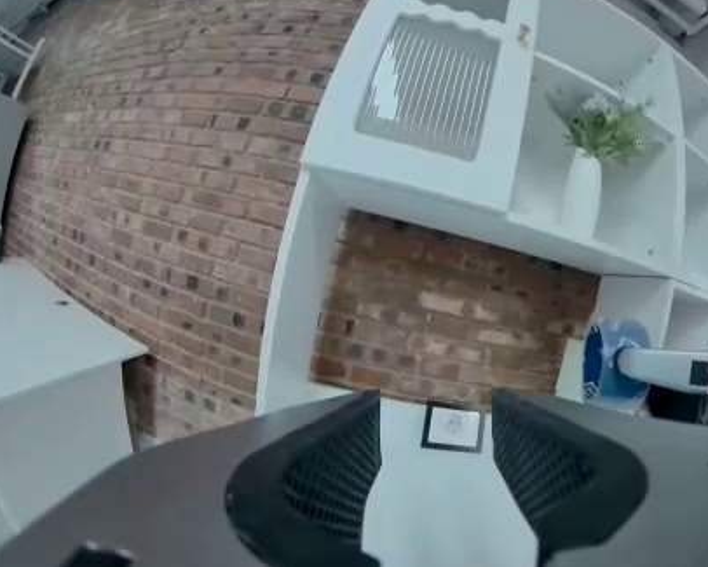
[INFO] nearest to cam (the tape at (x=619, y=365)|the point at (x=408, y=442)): tape at (x=619, y=365)
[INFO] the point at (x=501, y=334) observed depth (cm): 64
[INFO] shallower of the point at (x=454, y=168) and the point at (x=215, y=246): point at (x=454, y=168)
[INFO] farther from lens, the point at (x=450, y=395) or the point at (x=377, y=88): point at (x=450, y=395)
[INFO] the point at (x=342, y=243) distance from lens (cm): 69
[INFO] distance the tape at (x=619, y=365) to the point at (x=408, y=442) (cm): 54
